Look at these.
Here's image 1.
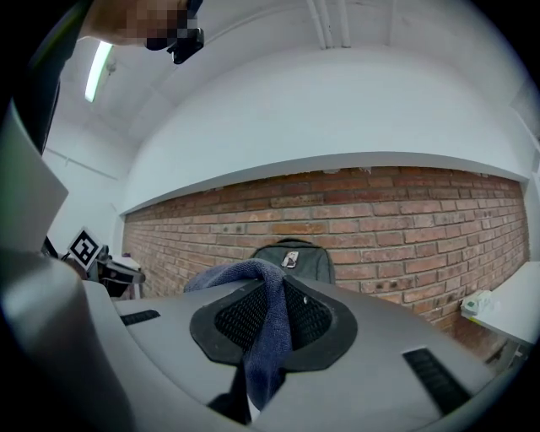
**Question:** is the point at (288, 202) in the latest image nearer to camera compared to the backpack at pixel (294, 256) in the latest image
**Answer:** no

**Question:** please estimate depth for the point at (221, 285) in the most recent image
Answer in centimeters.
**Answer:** I'd say 8.3 centimeters.

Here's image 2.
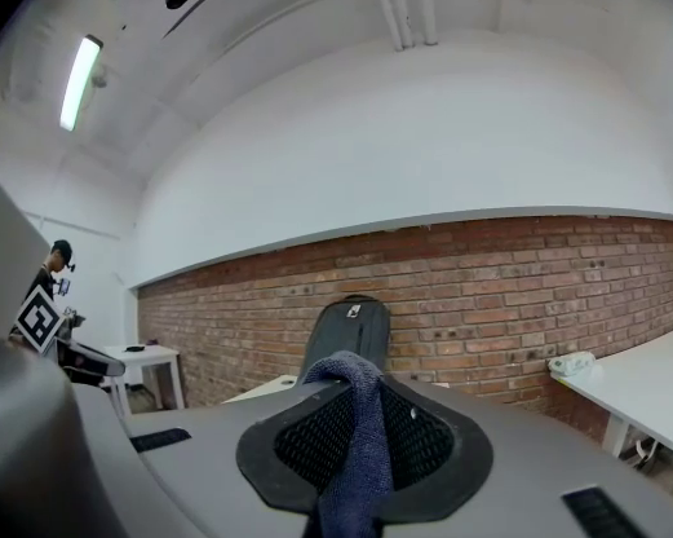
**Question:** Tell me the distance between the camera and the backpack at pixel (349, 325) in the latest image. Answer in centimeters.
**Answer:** Maybe 69.0 centimeters.

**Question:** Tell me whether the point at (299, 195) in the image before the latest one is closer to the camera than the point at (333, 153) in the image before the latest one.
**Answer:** no

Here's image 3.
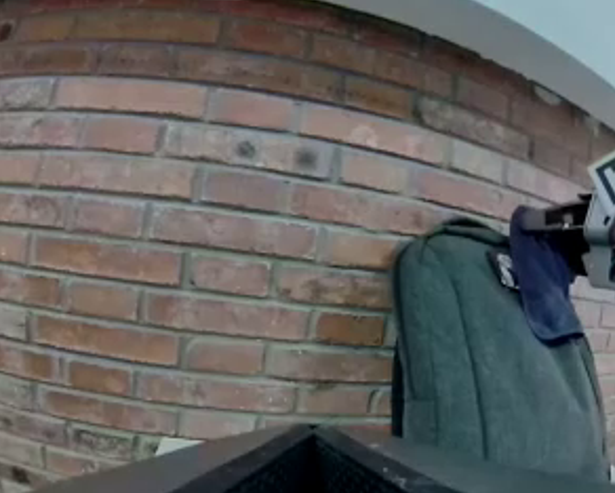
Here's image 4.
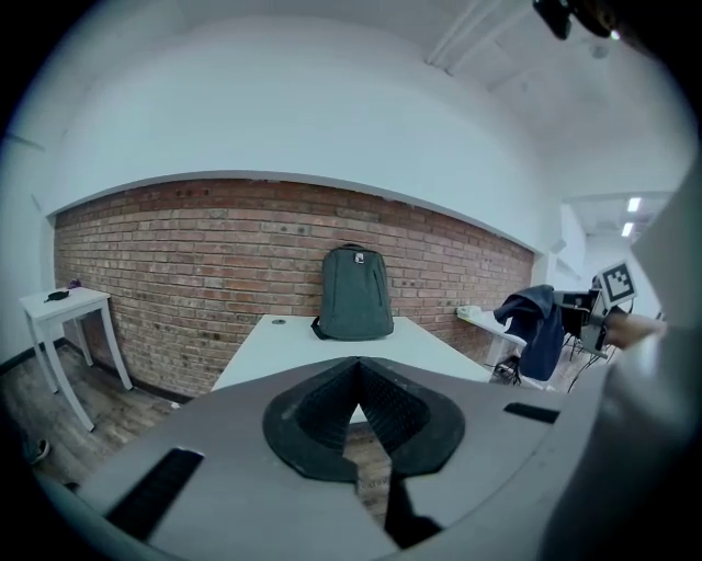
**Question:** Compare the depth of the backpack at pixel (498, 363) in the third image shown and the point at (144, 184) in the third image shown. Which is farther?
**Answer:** That's the point at (144, 184) in the third image shown.

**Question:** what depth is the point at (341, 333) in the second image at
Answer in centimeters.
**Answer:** The camera is 67.0 centimeters from the point at (341, 333) in the second image.

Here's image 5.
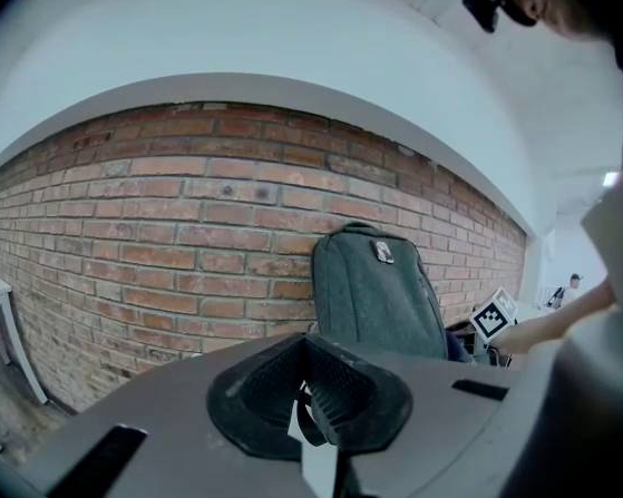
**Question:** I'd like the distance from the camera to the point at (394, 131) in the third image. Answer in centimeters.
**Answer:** I'd say 45.9 centimeters.

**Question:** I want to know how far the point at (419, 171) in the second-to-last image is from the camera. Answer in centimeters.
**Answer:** The depth is 72.3 centimeters.

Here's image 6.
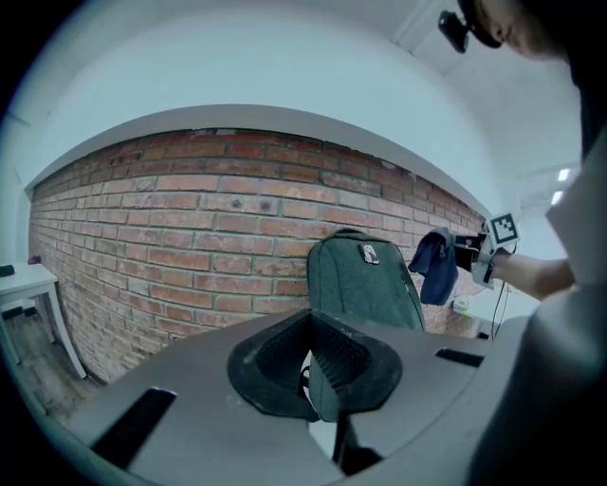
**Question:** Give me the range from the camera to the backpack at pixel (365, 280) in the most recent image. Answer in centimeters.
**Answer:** Maybe 28.1 centimeters.

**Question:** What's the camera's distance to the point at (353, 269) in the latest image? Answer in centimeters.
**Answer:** 29.9 centimeters from the camera.

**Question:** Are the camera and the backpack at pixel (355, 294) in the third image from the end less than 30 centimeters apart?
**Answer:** no

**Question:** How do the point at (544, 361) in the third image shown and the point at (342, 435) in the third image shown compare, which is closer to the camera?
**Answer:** That's the point at (342, 435) in the third image shown.

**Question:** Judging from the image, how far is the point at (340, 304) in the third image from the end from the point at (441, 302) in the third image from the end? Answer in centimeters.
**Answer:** They're about 78.4 centimeters apart.

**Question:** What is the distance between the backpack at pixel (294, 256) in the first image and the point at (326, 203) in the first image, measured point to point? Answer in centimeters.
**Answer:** Estimated: 24.9 centimeters.

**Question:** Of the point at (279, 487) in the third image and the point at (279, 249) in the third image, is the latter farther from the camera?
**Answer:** yes

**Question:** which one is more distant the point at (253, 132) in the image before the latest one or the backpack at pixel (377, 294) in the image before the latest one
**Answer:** The farther one is the point at (253, 132) in the image before the latest one.

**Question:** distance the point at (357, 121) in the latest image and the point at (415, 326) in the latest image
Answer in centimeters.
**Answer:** The distance is about 50.0 centimeters.

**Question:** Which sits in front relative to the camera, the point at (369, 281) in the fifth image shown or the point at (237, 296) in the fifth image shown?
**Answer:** The point at (369, 281) in the fifth image shown is closer.

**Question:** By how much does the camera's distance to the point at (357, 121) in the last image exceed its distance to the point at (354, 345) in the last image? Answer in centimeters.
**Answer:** 23.8 centimeters behind.

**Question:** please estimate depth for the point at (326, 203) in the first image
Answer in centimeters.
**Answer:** 49.3 centimeters, roughly.

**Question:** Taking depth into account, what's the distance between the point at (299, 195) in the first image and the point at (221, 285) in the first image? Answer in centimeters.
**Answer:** approx 49.7 centimeters

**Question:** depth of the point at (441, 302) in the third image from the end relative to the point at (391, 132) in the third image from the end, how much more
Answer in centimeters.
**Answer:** Roughly 38.3 centimeters.

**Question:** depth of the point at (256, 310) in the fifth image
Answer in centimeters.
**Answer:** 39.5 centimeters, roughly.

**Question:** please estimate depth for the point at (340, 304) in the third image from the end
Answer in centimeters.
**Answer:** It's about 59.6 centimeters away.

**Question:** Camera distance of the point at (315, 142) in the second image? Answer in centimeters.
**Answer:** About 92.5 centimeters from the camera.

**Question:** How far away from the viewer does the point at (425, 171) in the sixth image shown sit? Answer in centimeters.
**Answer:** Maybe 43.4 centimeters.

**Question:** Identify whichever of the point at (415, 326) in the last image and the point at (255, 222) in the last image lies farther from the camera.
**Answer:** That's the point at (255, 222) in the last image.

